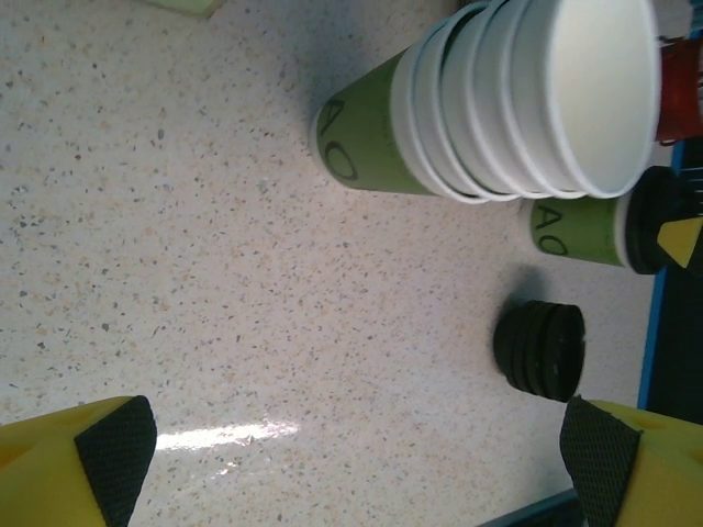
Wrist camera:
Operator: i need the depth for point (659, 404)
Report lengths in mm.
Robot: Somewhere near 673 mm.
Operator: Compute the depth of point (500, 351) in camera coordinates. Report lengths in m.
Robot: The camera is 0.401 m from point (500, 351).
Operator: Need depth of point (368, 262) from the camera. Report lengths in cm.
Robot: Estimated at 31.8 cm.
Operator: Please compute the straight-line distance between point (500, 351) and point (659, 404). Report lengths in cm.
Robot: It comes to 46.6 cm.
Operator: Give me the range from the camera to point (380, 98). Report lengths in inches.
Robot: Approximately 8.1 in.
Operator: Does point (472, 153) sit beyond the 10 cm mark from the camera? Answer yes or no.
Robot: yes
